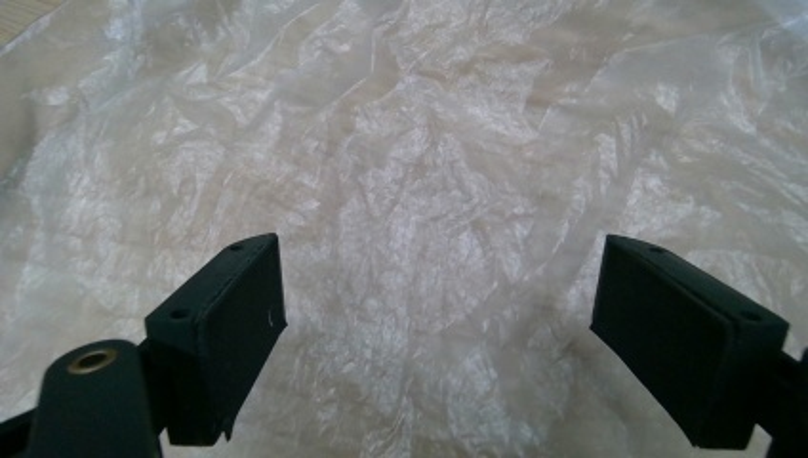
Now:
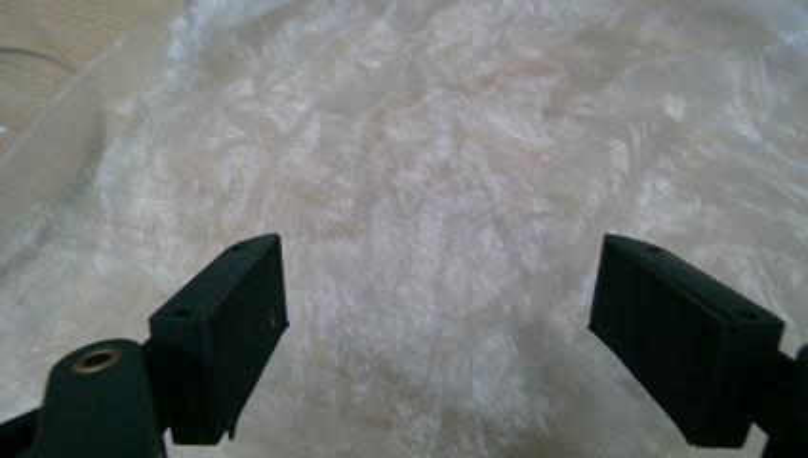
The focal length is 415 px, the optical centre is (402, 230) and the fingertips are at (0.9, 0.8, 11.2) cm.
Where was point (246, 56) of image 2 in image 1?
[198, 38]
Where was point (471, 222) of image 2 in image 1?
[447, 226]
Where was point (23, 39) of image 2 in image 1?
out of view
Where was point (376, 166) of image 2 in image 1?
[343, 163]
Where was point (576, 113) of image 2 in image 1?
[561, 104]
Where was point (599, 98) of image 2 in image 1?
[586, 87]
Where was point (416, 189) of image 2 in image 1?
[387, 189]
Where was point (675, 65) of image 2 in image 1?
[667, 51]
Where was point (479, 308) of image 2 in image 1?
[455, 323]
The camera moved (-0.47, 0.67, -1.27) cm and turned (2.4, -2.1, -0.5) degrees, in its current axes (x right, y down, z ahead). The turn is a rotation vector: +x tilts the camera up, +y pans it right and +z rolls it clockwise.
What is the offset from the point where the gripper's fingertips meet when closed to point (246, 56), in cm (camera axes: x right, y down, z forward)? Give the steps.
Match in image 1: (198, 38)
Lens distortion: small
Corrected for the turn = (198, 38) rotated by (-2.4, 2.1, 0.5) degrees = (222, 60)
Parallax in x = 222 - 246 = -24 px
Pixels from centre = 222 - 402 = -180 px
Depth = (focal length × move right - pixels from centre × move ahead) / parallax = (415 × (-0.47) - (-180) × (-1.27)) / (-24) = (-195.05 - 228.6) / (-24) = -423.65 / (-24) = 17.7 cm
Right of the camera = (x - centre x) × depth / focal length = (246 - 402) × 17.7 / 415 = -6.7 cm
Down from the camera = (y - centre y) × depth / focal length = (56 - 230) × 17.7 / 415 = -7.4 cm
Offset = (right, down, depth) - fingertips = (-6.7, -7.4, 17.7) - (0.9, 0.8, 11.2) = (-7.6, -8.2, 6.5) cm
Would the fingertips close on that exact spot? no
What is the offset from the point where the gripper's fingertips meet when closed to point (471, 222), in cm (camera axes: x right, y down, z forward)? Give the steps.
Match in image 1: (447, 226)
Lens distortion: small
Corrected for the turn = (447, 226) rotated by (-2.4, 2.1, 0.5) degrees = (462, 244)
Parallax in y = 244 - 222 = 22 px
Pixels from centre = 244 - 230 = 14 px
Depth = (focal length × move down - pixels from centre × move ahead) / parallax = (415 × 0.67 - 14 × (-1.27)) / 22 = (278.05 - (-17.78)) / 22 = 295.83 / 22 = 13.4 cm
Right of the camera = (x - centre x) × depth / focal length = (471 - 402) × 13.4 / 415 = 2.2 cm
Down from the camera = (y - centre y) × depth / focal length = (222 - 230) × 13.4 / 415 = -0.3 cm
Offset = (right, down, depth) - fingertips = (2.2, -0.3, 13.4) - (0.9, 0.8, 11.2) = (1.3, -1.1, 2.2) cm
Would the fingertips close on that exact spot? no
